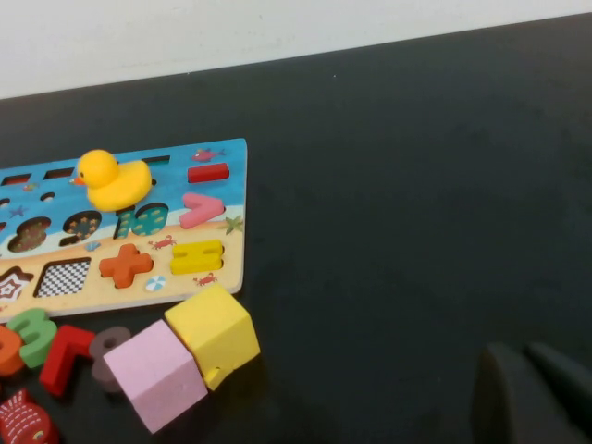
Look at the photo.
**How far does the point at (510, 91) lie from the point of view of this shot?
A) 19 inches B) 12 inches**
A

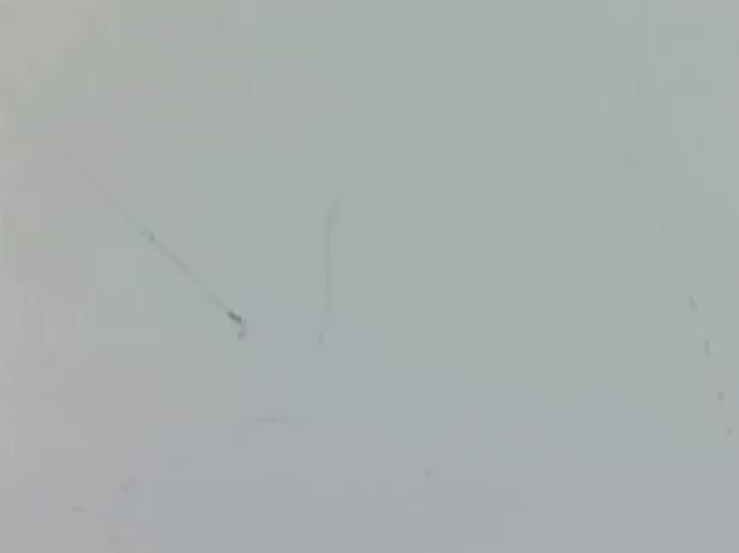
**How far does the point at (199, 90) lie from the point of view of this shot?
A) 8 inches B) 35 inches C) 17 inches**
C

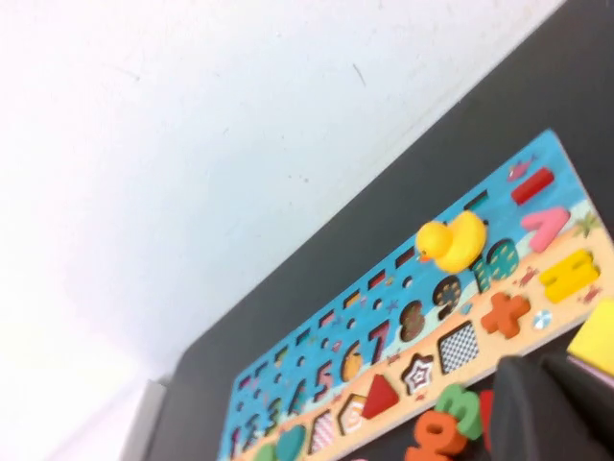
**How far does the point at (379, 122) lie from the point of view of this shot?
A) 12 inches B) 26 inches**
B

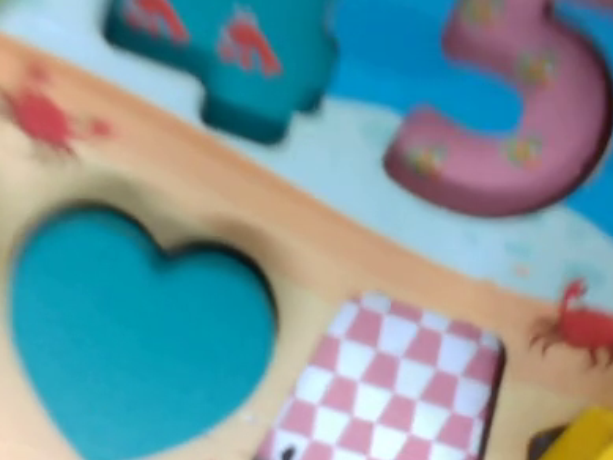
**How far does the point at (14, 312) lie from the point of view of this shot?
A) 5 inches B) 3 inches**
A

